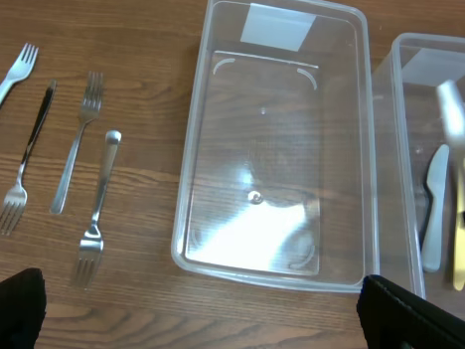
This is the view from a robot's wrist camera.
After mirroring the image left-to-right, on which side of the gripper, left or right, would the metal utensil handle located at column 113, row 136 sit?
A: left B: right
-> B: right
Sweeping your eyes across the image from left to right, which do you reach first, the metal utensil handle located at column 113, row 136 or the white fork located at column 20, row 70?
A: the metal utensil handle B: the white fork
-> B: the white fork
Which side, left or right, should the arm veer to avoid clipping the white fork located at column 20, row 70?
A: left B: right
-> B: right
